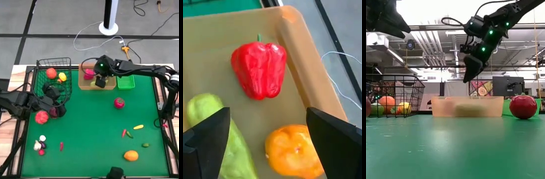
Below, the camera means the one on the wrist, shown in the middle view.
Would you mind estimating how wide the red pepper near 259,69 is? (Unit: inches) 2.7 in
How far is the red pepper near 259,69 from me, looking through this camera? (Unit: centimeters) 19.1 cm
